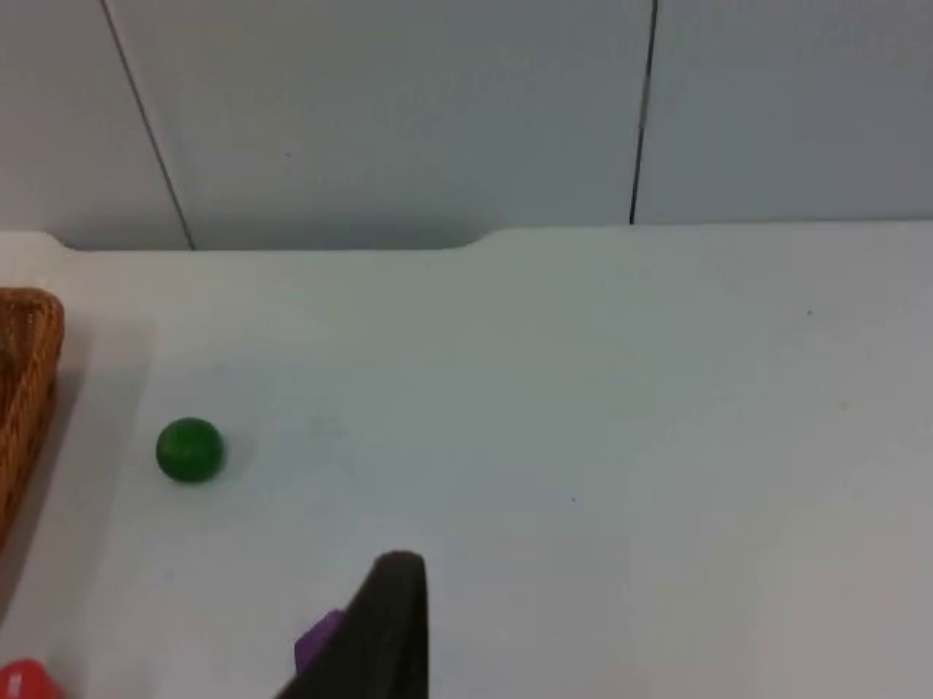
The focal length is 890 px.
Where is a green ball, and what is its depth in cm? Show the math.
Location: (190, 447)
Edges: (189, 418), (189, 482)
Span in the image = 482 − 418 = 64 px
Actual span ≈ 4.3 cm
Depth = focal length × actual span ÷ span in the image = 890 × 4.3 ÷ 64 = 59.8 cm
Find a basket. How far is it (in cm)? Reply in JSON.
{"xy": [31, 312], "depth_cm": 64.9}
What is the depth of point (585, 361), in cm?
67.1
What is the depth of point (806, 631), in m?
0.521
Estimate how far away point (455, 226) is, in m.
0.792
